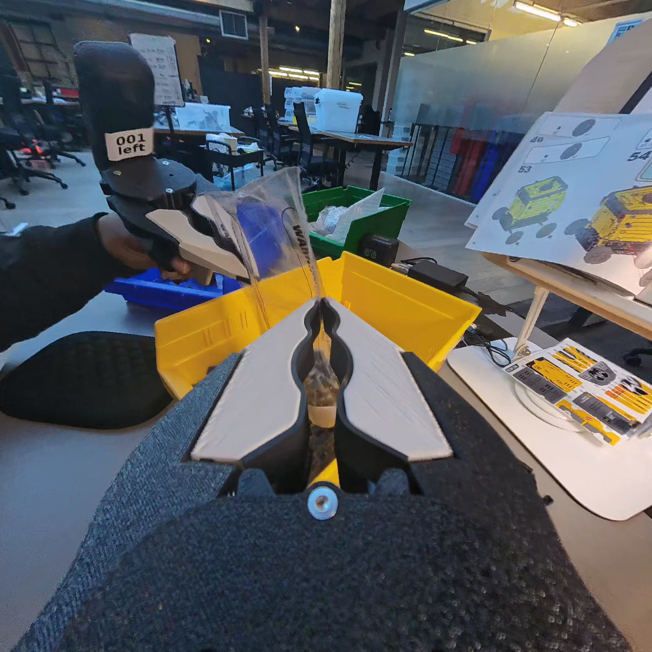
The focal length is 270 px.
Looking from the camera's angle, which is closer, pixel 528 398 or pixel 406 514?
pixel 406 514

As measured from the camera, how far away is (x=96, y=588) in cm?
4.4

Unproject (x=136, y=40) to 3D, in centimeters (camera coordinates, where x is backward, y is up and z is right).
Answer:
(-157.0, 163.8, -108.9)

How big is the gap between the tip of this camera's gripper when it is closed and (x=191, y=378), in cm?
22.9

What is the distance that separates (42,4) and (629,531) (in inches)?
325.55

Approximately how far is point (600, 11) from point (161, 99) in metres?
4.18

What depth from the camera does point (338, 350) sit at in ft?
0.34

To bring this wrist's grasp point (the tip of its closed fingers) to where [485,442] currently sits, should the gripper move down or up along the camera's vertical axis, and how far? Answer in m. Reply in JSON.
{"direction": "down", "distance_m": 0.043}

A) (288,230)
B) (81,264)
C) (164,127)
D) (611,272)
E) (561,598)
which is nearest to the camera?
(561,598)

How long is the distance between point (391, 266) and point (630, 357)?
5.610ft

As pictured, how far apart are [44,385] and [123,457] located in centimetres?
12.7

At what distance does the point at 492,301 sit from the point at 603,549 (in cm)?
39.5

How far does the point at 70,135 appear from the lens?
4.54m

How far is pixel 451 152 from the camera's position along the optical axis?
14.618 feet

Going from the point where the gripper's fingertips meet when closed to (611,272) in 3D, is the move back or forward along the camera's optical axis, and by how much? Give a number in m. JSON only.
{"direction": "forward", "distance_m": 0.060}

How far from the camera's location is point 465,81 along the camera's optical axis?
3.92 metres

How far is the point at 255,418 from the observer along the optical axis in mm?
72

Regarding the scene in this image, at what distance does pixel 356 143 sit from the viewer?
10.055 feet

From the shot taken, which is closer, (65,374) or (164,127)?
(65,374)

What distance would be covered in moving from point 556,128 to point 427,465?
39.0cm

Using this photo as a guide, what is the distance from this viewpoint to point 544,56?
3.05 meters

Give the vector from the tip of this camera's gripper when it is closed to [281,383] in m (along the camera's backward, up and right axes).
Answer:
(0.070, -0.032, -0.014)

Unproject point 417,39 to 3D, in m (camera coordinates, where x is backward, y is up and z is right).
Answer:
(-4.567, 4.788, 1.534)

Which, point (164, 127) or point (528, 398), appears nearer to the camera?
point (528, 398)

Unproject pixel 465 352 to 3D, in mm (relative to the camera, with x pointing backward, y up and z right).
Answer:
(-403, -39, 205)

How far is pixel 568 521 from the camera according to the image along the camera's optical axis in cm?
23.9

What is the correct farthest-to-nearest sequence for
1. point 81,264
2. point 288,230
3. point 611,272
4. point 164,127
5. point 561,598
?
point 164,127, point 81,264, point 611,272, point 288,230, point 561,598
